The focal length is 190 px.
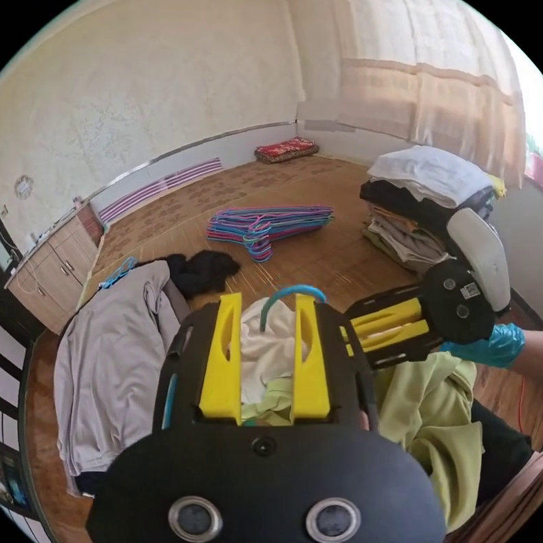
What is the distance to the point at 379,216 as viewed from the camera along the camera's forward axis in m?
0.532

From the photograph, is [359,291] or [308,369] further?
[359,291]

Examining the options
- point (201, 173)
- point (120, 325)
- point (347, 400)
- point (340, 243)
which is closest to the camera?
point (347, 400)

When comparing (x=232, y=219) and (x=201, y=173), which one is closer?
(x=232, y=219)

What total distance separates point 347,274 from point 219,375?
1.642 ft

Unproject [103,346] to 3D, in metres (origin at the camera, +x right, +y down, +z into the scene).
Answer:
(-0.478, 0.197, 0.397)

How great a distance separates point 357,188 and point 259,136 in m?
1.358

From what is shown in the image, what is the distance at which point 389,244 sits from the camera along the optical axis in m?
0.527

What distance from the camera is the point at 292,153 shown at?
1.636 meters

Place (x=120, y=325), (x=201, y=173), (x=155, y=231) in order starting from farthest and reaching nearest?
(x=201, y=173), (x=155, y=231), (x=120, y=325)

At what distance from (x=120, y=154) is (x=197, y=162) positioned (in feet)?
2.377

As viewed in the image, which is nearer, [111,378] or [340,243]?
[111,378]

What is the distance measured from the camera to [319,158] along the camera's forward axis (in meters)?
1.569

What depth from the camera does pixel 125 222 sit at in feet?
4.337

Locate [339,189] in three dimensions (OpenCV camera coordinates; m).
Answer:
(0.366, -0.450, 0.976)

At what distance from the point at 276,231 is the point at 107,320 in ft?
2.057

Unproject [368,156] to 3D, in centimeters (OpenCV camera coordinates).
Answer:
(78.7, -96.3, 134.1)

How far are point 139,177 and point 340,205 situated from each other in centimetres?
168.9

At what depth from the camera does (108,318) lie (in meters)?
0.473

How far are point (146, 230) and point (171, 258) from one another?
25.46 inches

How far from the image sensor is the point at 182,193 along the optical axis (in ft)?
4.860

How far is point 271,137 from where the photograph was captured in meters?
1.811

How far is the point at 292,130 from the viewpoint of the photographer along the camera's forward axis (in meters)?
1.862
